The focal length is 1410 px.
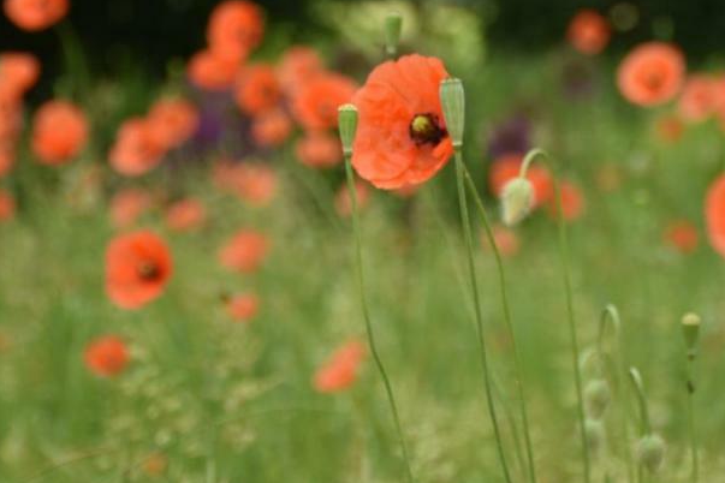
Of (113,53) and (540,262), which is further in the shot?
(113,53)

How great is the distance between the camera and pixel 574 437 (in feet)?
7.58

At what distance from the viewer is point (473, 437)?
2.29 m

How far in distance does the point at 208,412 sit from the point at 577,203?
124 centimetres

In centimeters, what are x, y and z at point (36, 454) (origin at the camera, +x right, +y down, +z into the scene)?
(-56, 37, 250)

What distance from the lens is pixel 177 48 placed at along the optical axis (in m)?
9.80

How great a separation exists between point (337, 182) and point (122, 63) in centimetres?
427

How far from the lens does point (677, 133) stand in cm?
378

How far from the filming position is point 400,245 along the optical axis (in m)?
4.00

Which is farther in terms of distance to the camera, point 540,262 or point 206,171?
point 206,171

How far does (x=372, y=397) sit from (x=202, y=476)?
1.64ft

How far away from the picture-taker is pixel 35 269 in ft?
11.4

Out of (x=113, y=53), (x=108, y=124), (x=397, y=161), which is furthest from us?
(x=113, y=53)

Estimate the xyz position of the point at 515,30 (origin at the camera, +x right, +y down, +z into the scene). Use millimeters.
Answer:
(1141, -1577, 10445)

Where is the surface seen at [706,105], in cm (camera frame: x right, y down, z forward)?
(86, -34, 348)

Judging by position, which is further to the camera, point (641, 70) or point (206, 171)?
point (206, 171)

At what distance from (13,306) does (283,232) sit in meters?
0.69

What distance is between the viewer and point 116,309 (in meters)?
2.68

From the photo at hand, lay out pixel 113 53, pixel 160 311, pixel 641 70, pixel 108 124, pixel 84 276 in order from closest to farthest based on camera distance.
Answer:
pixel 641 70 < pixel 160 311 < pixel 84 276 < pixel 108 124 < pixel 113 53

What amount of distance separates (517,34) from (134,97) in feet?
13.8

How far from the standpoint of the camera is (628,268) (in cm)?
351

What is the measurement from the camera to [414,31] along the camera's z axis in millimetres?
7601

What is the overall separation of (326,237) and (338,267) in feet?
0.99
